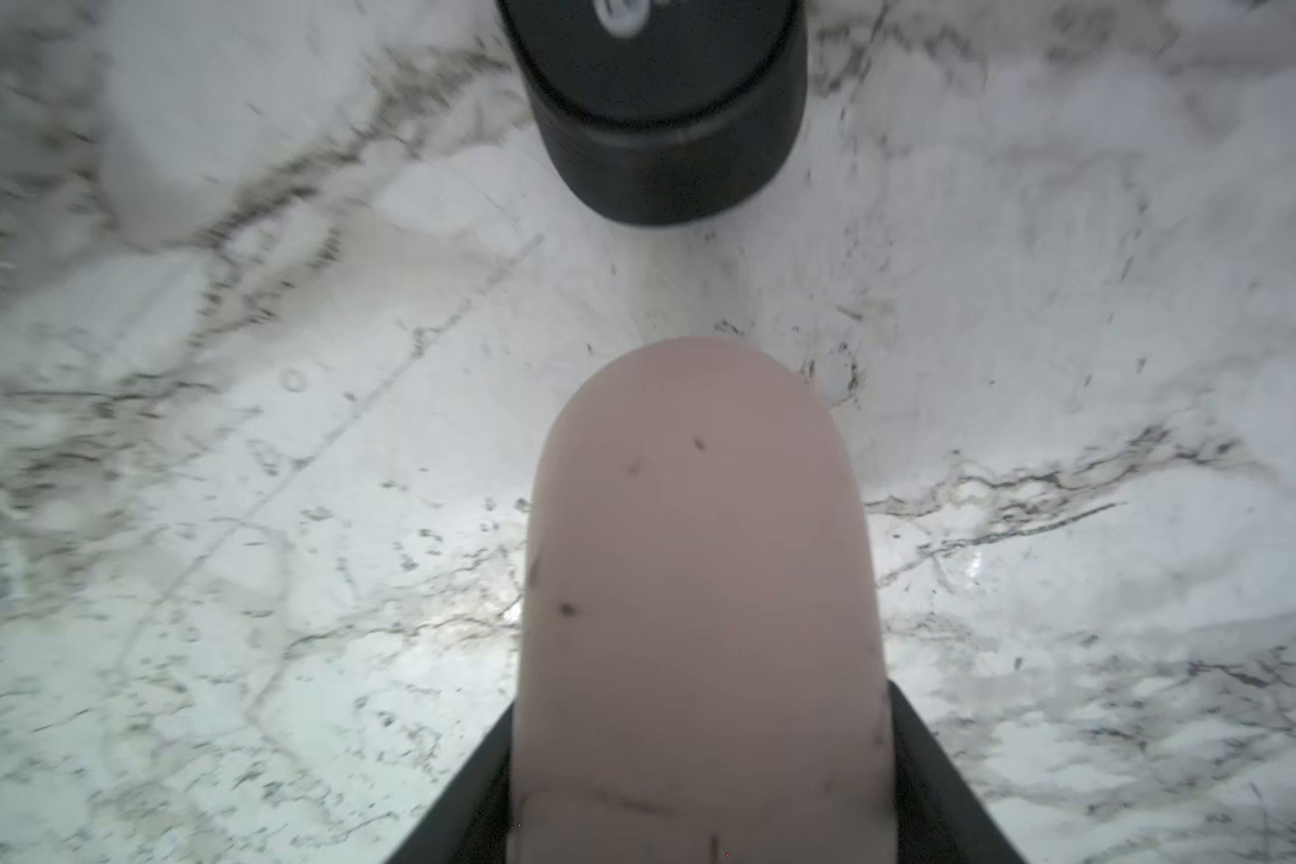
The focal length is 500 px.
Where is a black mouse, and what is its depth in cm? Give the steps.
Position in the image: (663, 118)
Endpoints: (533, 113), (802, 113)
Size in pixels = 802 − 533 = 269 px
Actual size ≈ 5.4 cm
Depth = focal length × actual size ÷ size in pixels = 500 × 5.4 ÷ 269 = 10.0 cm
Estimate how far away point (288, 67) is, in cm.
11.6
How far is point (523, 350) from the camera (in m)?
0.130
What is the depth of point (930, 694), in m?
0.155
